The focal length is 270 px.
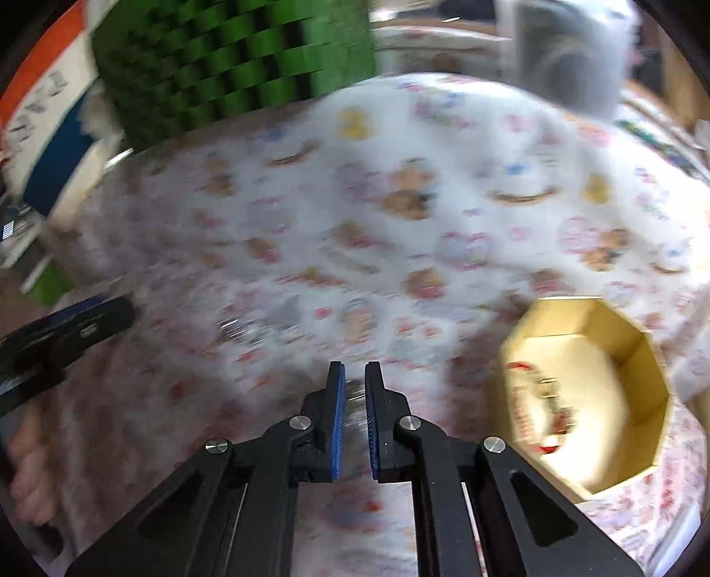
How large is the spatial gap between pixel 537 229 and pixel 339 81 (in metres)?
0.133

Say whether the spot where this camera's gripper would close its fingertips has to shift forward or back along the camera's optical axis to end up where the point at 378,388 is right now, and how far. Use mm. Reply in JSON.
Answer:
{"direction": "back", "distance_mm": 32}

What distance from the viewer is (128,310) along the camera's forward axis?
0.376 feet

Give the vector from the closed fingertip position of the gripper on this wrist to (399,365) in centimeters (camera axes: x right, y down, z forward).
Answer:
(2.6, 0.3, 3.1)

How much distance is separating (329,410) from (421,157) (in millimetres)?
120

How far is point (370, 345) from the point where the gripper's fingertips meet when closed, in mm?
44

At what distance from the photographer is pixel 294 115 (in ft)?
0.387

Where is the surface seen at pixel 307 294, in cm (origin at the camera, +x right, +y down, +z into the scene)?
(-3.7, -0.4, 20.7)

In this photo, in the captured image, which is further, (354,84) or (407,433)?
(354,84)

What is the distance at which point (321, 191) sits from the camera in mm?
153

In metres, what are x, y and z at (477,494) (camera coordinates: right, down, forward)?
(0.034, 0.054, 0.055)

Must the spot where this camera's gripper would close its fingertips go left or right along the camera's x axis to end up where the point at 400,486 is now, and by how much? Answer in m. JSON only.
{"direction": "right", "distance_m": 0.021}

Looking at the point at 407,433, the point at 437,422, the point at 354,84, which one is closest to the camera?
the point at 407,433

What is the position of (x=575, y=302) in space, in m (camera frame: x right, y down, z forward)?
(0.140, 0.002, 0.131)

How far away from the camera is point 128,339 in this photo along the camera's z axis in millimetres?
187

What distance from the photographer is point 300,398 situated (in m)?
0.151

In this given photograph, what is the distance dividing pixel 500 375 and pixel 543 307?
0.178 ft

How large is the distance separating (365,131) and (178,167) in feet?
0.496

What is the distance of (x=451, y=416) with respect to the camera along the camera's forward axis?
0.440 ft

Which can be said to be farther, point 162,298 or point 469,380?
point 162,298

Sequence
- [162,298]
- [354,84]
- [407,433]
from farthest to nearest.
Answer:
[162,298]
[354,84]
[407,433]

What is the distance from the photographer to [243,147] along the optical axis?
141mm

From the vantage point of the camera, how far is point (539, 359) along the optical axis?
0.475 feet

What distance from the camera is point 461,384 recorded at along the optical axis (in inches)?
5.77

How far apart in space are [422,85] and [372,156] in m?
0.046

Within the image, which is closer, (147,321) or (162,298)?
(147,321)

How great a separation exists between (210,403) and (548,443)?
206 mm
